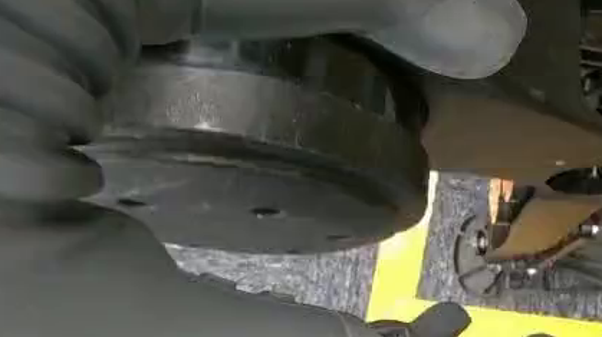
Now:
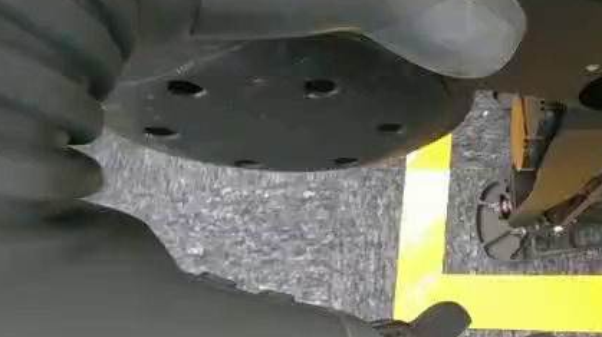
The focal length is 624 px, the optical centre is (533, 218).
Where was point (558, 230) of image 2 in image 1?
[532, 272]
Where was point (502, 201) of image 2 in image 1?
[479, 237]
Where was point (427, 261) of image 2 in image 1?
[402, 283]
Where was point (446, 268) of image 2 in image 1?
[419, 293]
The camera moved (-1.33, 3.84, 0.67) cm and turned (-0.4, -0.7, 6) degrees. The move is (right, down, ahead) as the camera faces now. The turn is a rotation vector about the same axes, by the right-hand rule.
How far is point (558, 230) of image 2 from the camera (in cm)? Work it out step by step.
Match in image 1: (532, 272)
Lens distortion: small
Without the rotation = (532, 272) rotated by (0.4, 0.7, -6) degrees = (545, 267)
Parallax in y = 267 − 230 = 37 px
Pixels from centre = 267 − 218 = 49 px
Depth = (focal length × move down − pixels from centre × move ahead) ÷ parallax = (624 × 3.84 − 49 × 0.67) ÷ 37 = (2396.16 − 32.83) ÷ 37 = 2363.33 ÷ 37 = 63.9 cm
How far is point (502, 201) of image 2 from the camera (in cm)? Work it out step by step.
Match in image 1: (479, 237)
Lens distortion: small
Without the rotation = (479, 237) rotated by (0.4, 0.7, -6) degrees = (489, 238)
Parallax in y = 238 − 201 = 37 px
Pixels from centre = 238 − 218 = 20 px
Depth = (focal length × move down − pixels from centre × move ahead) ÷ parallax = (624 × 3.84 − 20 × 0.67) ÷ 37 = (2396.16 − 13.4) ÷ 37 = 2382.76 ÷ 37 = 64.4 cm
